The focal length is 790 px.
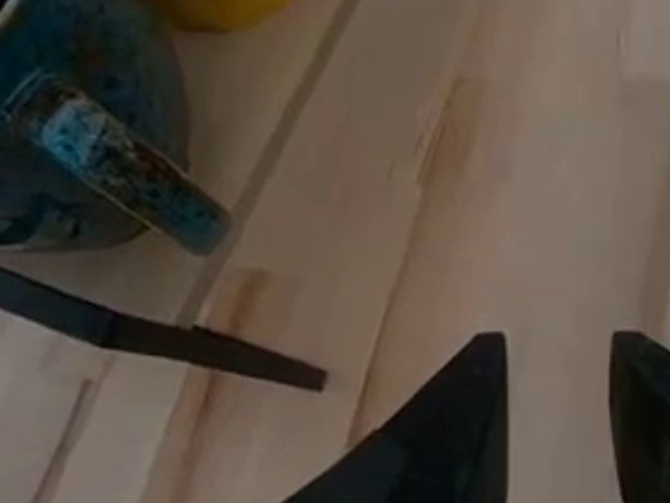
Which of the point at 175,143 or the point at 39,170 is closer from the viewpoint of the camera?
the point at 39,170

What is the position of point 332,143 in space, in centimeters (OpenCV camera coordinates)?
(0.0, -6.1, 45.3)

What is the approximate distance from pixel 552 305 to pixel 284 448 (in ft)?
0.49

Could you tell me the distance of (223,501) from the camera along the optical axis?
393mm

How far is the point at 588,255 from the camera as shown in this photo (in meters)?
0.39

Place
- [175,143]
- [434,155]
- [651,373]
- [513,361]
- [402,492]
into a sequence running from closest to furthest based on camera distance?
[402,492], [651,373], [175,143], [513,361], [434,155]

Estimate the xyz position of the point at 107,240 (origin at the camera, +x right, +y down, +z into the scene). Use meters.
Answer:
(-0.071, -0.004, 0.271)

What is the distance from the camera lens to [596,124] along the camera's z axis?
41.4 centimetres

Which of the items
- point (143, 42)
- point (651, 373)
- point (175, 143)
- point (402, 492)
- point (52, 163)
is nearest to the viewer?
point (402, 492)

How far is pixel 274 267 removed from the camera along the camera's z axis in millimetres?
433

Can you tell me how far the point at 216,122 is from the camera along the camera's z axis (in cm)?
29.6

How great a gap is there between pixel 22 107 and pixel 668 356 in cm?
14.8

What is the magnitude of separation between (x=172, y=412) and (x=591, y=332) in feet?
0.70

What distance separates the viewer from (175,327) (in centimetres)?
27.2

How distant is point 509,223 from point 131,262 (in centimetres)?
20.3

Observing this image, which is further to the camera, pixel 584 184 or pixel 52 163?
pixel 584 184

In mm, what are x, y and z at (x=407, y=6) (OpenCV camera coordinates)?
(45, -149, 475)

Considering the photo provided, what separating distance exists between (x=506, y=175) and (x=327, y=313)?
12.0 centimetres

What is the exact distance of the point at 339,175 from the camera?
0.44 metres

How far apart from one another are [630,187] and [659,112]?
49 millimetres

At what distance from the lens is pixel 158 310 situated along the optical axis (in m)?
0.27

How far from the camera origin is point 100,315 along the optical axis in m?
0.24

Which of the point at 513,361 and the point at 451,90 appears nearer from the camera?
the point at 513,361
